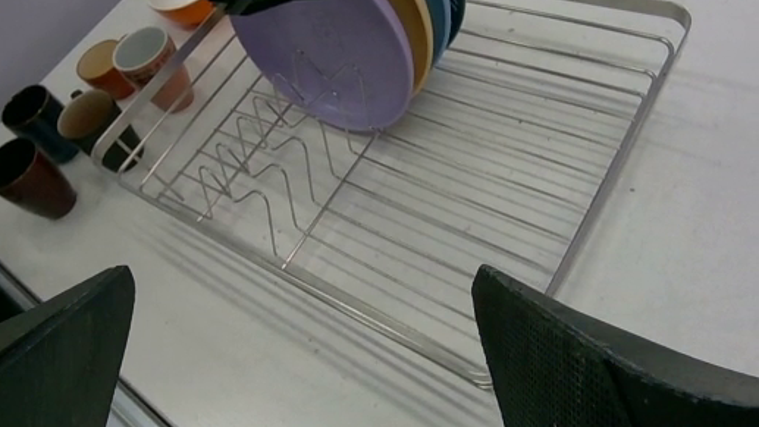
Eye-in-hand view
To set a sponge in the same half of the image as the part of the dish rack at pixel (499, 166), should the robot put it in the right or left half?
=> Right.
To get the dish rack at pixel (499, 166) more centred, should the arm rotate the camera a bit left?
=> No.
